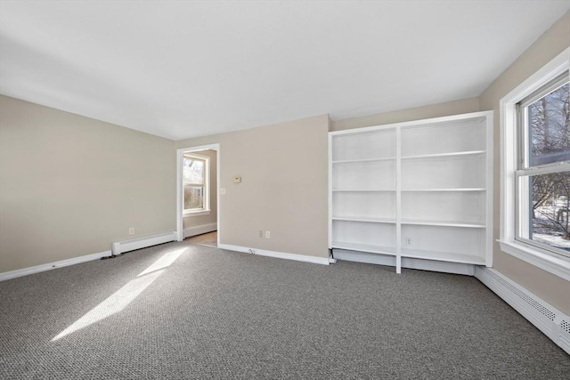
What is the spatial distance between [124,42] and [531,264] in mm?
3981

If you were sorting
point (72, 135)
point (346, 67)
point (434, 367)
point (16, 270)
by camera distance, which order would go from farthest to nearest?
point (72, 135)
point (16, 270)
point (346, 67)
point (434, 367)

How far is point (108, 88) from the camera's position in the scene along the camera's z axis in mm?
2471

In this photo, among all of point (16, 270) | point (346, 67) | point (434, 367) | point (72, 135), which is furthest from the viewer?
point (72, 135)

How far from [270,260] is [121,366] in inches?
90.4

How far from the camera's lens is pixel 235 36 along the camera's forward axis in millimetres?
1635

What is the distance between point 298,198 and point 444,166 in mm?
2153

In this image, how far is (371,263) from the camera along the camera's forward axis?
324 cm

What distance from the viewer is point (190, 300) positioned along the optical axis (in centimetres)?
216

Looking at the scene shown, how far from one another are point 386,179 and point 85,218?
4.93 meters

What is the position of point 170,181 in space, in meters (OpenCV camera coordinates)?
(-2.65, -0.19, 4.74)

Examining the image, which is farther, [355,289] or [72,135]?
[72,135]

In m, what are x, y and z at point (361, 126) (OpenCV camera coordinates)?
(1.24, -1.03, 3.34)

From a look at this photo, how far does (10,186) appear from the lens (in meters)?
2.69

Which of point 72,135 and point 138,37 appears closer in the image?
point 138,37

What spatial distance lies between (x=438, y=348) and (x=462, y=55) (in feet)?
8.20

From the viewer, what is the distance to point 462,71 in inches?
85.0

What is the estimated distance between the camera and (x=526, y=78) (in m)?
1.84

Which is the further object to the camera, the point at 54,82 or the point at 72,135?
the point at 72,135

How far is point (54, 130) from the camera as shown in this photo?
10.1 feet

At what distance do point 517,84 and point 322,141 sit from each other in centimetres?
212

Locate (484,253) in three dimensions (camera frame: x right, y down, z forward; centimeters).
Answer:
(257, 82, 264)

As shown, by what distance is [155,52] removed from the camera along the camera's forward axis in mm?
1808
